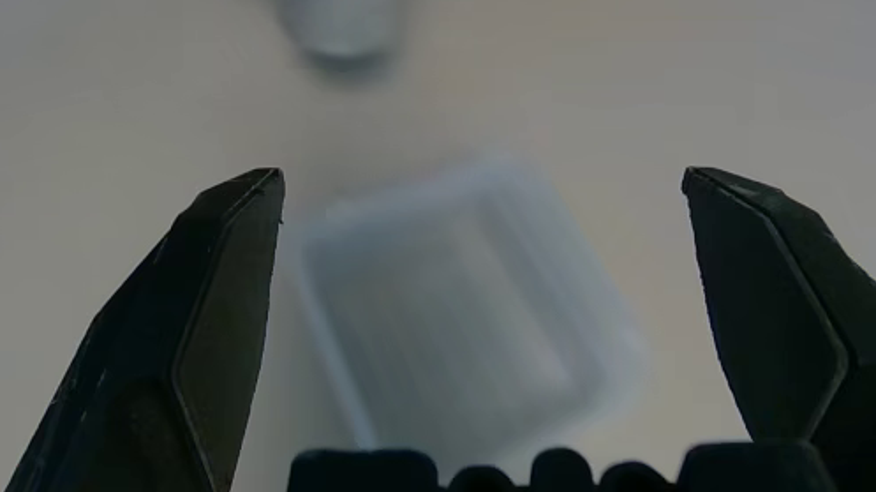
Edge to edge, the box spans 5 inches.
Measured from the camera, the box is 11 inches away.
